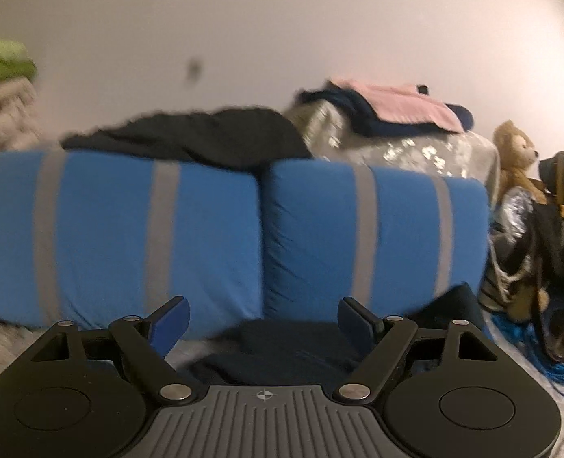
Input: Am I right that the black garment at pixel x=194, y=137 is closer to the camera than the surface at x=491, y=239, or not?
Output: yes
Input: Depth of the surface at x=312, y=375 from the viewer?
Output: 40.7 centimeters
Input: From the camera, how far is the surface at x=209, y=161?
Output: 49.4 centimeters
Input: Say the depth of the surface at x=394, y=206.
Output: 56.6 centimeters
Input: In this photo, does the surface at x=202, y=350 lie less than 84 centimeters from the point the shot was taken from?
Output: yes
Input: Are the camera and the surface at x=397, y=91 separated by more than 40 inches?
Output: no
